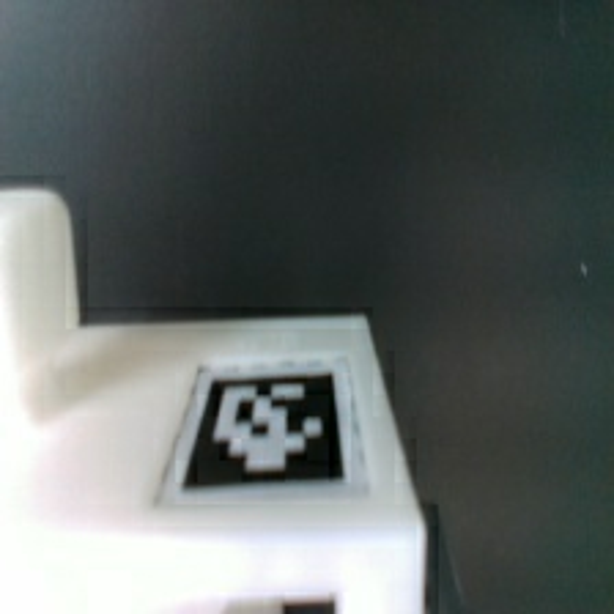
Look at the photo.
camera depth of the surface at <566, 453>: 7 in
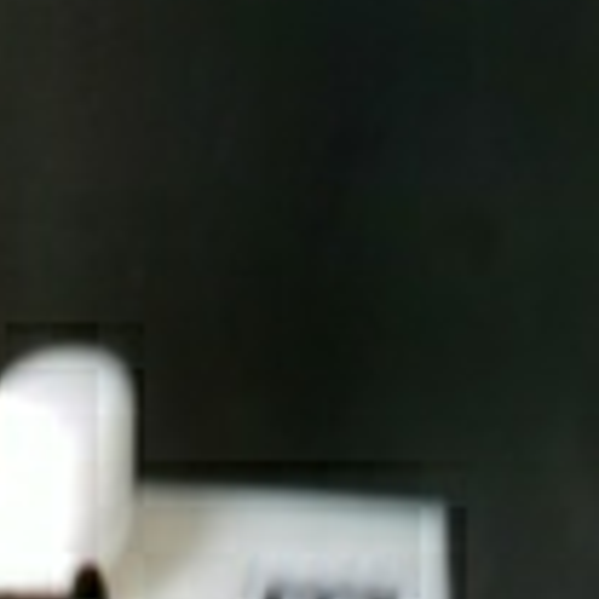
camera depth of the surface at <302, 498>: 8 in
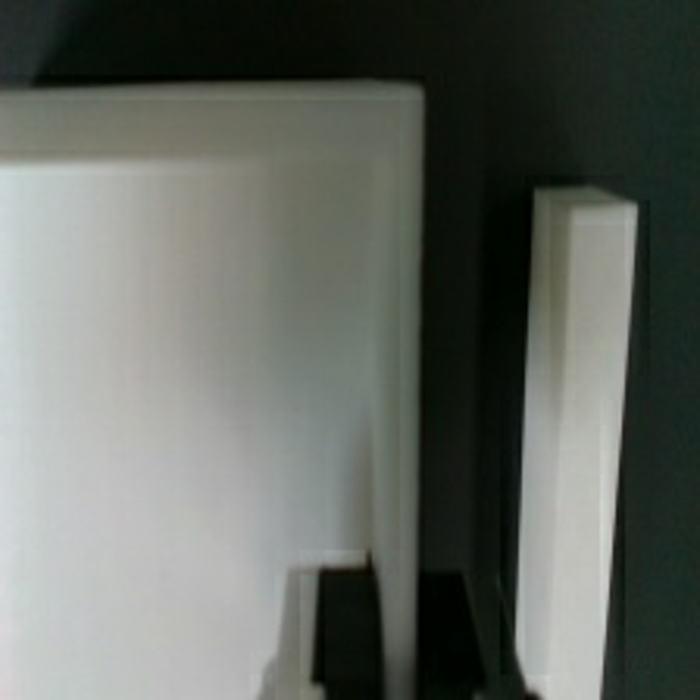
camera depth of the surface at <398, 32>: 7 in
